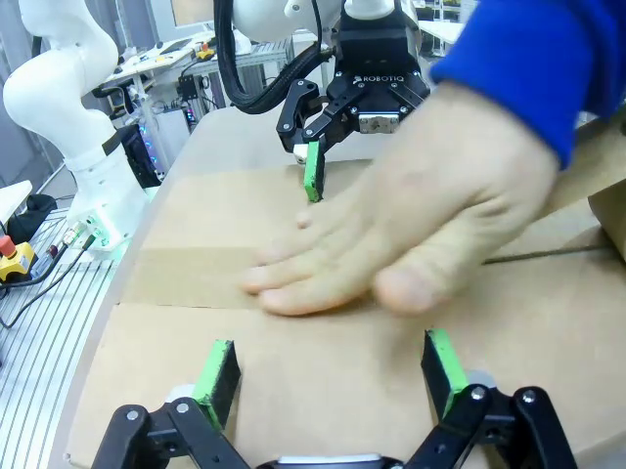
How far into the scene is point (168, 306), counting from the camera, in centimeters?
18.8 centimetres.
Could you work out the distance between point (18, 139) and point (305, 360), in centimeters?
377.5 centimetres.
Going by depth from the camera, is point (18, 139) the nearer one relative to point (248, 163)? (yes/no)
No.
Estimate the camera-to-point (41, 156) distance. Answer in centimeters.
275.0 centimetres.
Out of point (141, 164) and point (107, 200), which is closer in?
Point (107, 200).
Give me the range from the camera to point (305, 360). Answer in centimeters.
15.8 centimetres.
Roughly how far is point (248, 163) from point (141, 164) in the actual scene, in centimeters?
187.5 centimetres.
